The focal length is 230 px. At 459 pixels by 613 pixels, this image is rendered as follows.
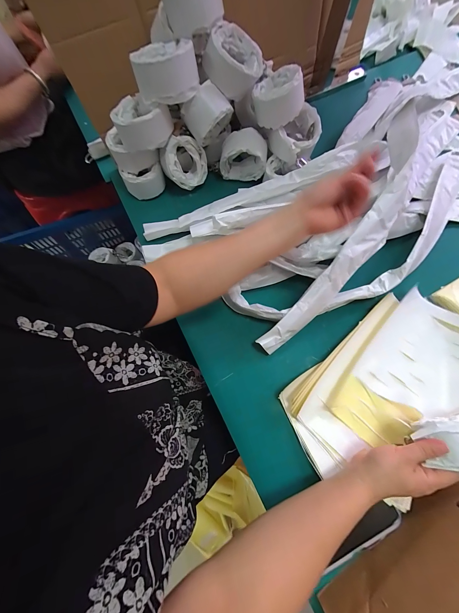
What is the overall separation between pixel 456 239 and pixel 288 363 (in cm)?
44.8

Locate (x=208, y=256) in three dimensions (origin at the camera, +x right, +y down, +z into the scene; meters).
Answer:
(-0.029, -0.069, 0.323)

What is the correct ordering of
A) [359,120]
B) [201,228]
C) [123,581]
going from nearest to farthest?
[123,581]
[201,228]
[359,120]

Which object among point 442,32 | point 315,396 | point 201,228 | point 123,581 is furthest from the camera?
point 442,32

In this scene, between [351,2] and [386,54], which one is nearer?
[351,2]

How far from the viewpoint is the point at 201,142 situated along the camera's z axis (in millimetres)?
478

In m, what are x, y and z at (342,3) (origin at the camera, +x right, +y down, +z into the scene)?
(0.239, -0.638, 0.495)

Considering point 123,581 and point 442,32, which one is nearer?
point 123,581

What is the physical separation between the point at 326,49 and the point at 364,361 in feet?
2.464

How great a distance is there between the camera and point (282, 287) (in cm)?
45.9

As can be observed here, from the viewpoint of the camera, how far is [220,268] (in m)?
0.324

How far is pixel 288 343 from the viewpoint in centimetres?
42.5

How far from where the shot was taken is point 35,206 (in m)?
0.945

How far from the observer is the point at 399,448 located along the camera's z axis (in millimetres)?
308

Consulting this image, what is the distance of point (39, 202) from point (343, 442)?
1260 millimetres

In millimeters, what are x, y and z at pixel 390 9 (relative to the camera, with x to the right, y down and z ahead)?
(505, -928, 735)

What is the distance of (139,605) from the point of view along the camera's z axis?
0.513 feet

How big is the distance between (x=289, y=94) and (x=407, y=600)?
723 mm

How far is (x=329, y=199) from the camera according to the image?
298mm

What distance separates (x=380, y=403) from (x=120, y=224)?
108.0 centimetres

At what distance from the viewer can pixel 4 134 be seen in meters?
0.629

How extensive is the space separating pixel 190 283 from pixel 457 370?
18.09 inches

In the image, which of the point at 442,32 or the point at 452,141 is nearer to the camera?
the point at 452,141
